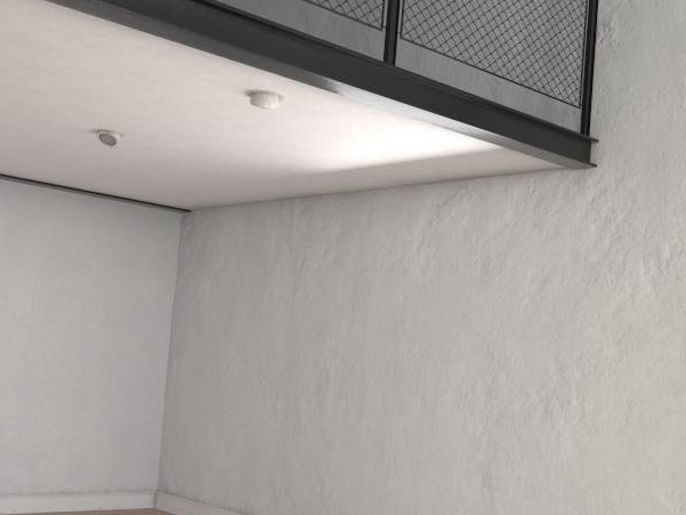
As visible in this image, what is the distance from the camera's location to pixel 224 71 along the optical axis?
4.29 meters

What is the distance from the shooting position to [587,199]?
17.9 feet

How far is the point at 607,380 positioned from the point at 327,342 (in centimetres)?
229

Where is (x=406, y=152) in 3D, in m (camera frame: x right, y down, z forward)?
(0.35, -0.57, 5.54)

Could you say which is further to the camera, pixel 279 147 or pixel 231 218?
pixel 231 218

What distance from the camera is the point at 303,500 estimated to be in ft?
22.7

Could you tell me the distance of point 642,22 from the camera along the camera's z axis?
5348 mm

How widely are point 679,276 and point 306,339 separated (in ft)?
9.60

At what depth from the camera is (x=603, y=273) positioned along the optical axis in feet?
17.4

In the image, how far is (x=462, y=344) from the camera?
600cm

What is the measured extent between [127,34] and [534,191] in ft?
8.78

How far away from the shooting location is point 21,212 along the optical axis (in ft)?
25.2

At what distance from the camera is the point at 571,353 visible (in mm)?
5396

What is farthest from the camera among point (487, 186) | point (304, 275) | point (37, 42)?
point (304, 275)

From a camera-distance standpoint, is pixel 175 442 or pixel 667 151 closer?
pixel 667 151

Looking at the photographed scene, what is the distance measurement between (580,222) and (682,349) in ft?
3.09

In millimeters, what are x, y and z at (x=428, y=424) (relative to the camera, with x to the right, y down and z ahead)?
(523, 1018, 6121)

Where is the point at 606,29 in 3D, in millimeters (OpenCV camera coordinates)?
(1433, -1238, 5516)

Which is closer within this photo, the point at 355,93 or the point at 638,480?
the point at 355,93

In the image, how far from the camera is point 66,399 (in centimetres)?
785

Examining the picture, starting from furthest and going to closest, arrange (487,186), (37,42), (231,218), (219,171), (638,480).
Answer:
(231,218) > (219,171) > (487,186) > (638,480) > (37,42)

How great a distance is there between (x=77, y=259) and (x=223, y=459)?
1.92m

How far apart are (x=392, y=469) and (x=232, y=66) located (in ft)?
10.1
